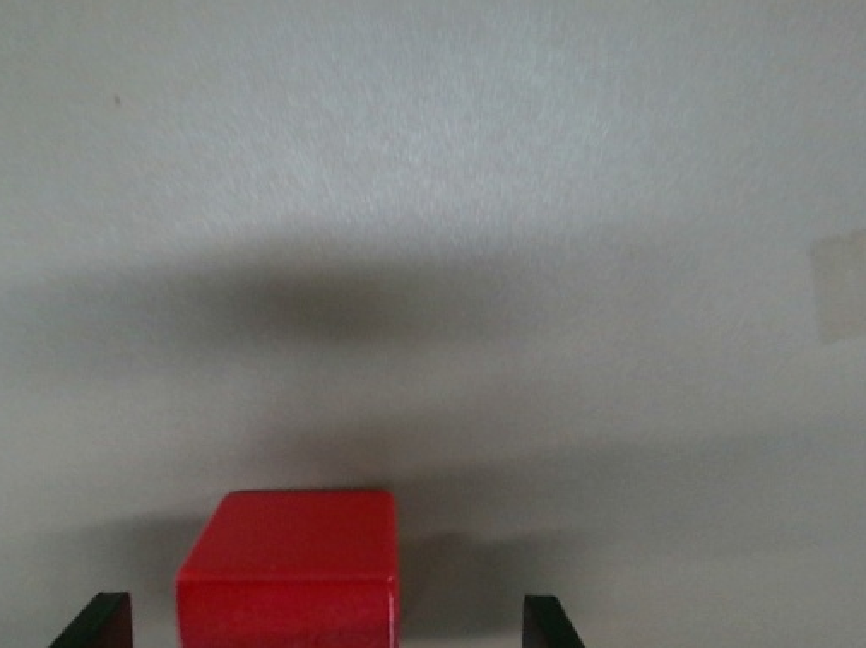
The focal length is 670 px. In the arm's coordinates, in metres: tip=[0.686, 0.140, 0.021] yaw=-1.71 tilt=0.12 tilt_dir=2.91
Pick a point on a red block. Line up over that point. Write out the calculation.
Red block: pixel (290, 635)
Spot straight below the gripper: (330, 610)
Gap right in the picture ≈ -0.006 m
Gap up in the picture ≈ 0.008 m (measured in the arm's xy plane; from this camera angle, the point appears below the landing spot)
Picture right, in the arm's axes = (cos(yaw), sin(yaw)) = (cos(-1.71), sin(-1.71)) = (-0.139, -0.990)
Picture up, in the arm's axes = (-sin(yaw), cos(yaw)) = (0.990, -0.139)
Move = gap right × picture right + gap up × picture up = -0.006 × (-0.139, -0.990) + 0.008 × (0.990, -0.139) = (0.009, 0.005) m
Target = tip + move = (0.686, 0.140) + (0.009, 0.005) = (0.695, 0.145) m
Length of the move = √(0.009² + 0.005²) = 0.010 m
Lined up before the move (within 0.02 m)? 0.010 < 0.02, so yes
